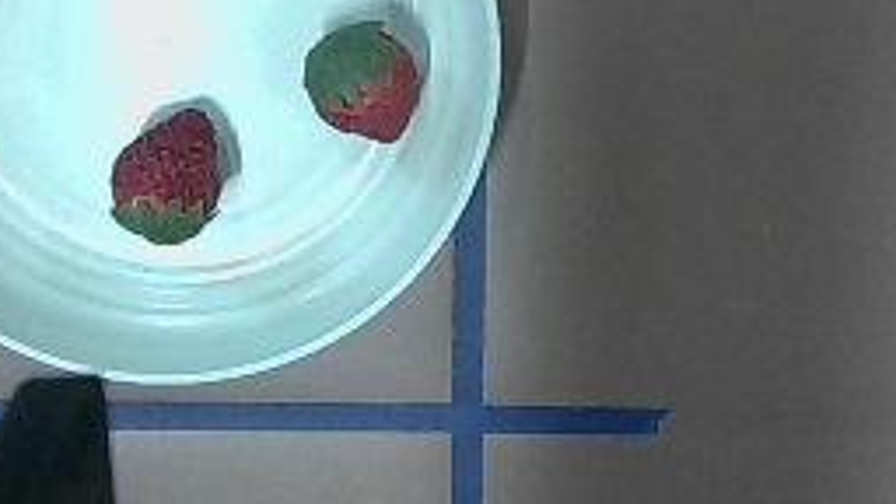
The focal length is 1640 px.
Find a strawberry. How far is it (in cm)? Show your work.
Location: (362, 78)
Edges: (322, 41), (407, 125)
Span in pixels = √((407 − 322)² + (125 − 41)²) = 120 px
Actual span ≈ 3.3 cm
Distance from the camera = focal length × actual span ÷ span in pixels = 1640 × 3.3 ÷ 120 = 45.1 cm
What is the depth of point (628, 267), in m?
0.498
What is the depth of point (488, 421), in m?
0.511
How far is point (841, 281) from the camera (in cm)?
49.8
